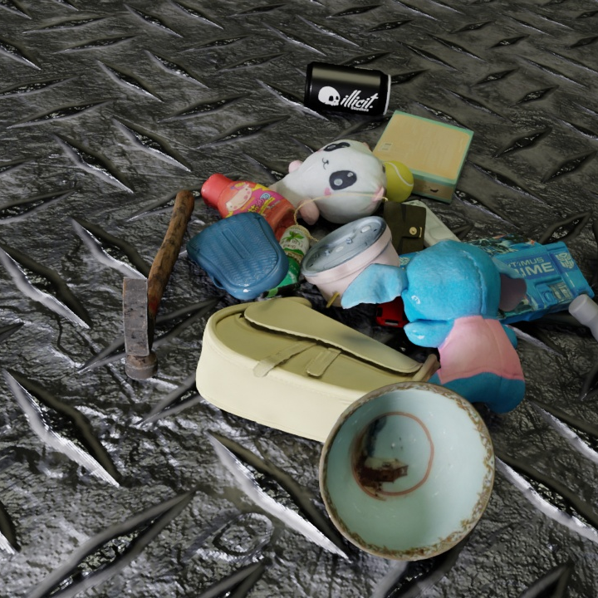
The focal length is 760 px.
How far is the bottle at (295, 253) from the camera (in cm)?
98.2
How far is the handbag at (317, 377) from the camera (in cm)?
81.4
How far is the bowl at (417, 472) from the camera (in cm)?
71.0
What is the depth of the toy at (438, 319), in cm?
80.5
